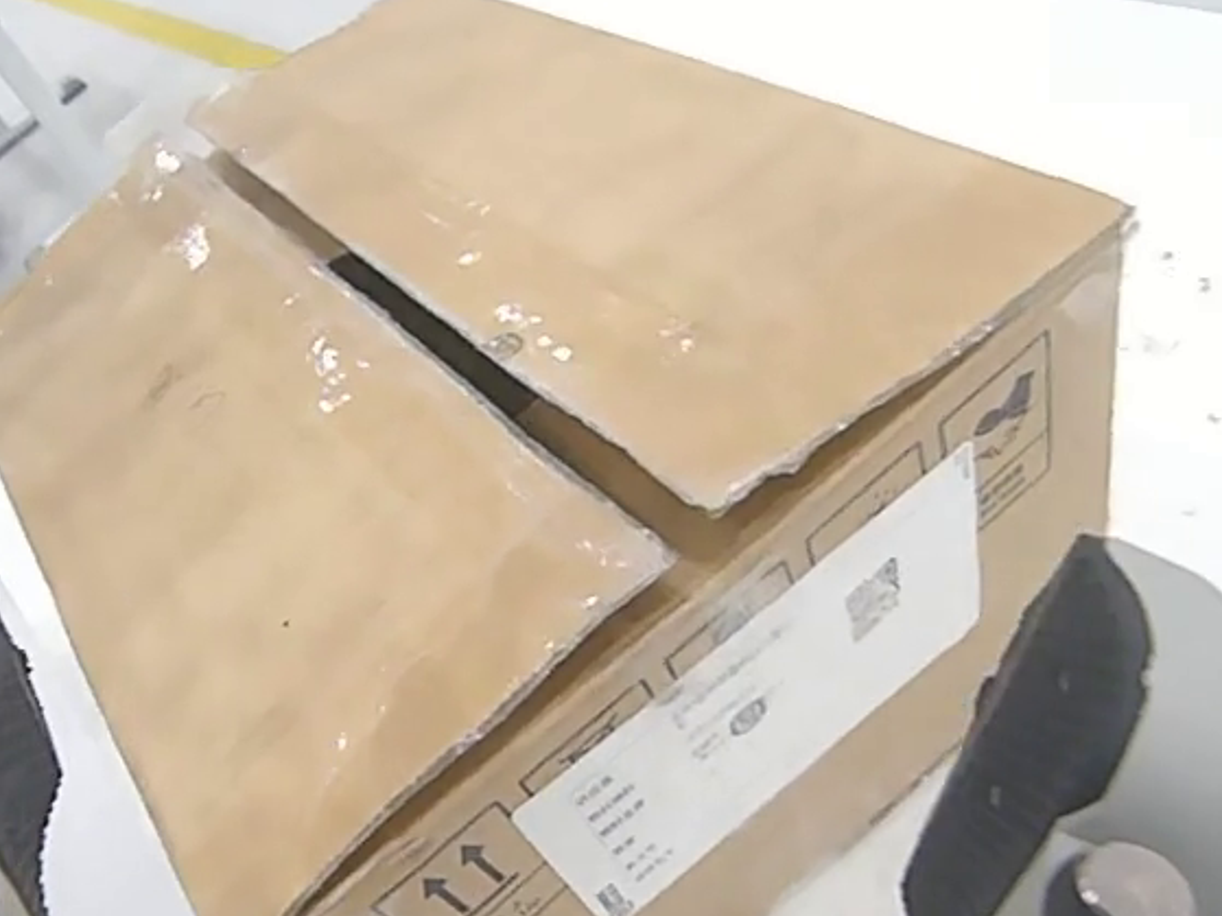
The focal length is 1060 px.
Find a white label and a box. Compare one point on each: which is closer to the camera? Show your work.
White label: pixel (884, 604), depth ≈ 25.1 cm
Box: pixel (554, 468), depth ≈ 22.6 cm
Compare the depths: 22.6 < 25.1
Closer to the camera: box
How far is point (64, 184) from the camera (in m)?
2.24
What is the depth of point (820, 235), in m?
0.24
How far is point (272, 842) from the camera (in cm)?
20.6
